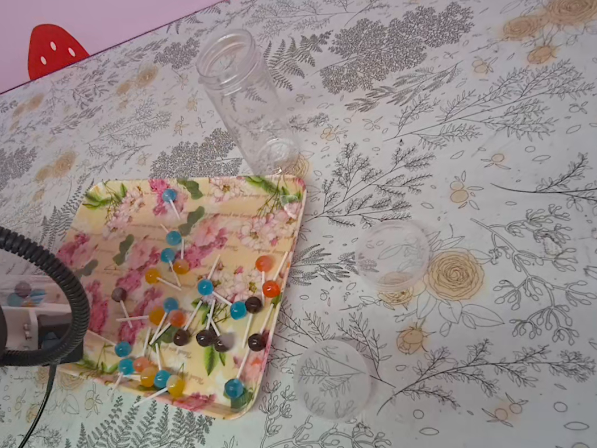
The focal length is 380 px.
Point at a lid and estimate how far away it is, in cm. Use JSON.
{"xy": [392, 249], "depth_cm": 31.3}
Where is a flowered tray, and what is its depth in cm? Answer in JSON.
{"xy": [237, 220], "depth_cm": 38.6}
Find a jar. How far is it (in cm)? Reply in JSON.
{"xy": [237, 81], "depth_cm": 30.3}
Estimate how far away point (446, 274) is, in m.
0.29
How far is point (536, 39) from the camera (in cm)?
34.3
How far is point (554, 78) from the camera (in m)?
0.32
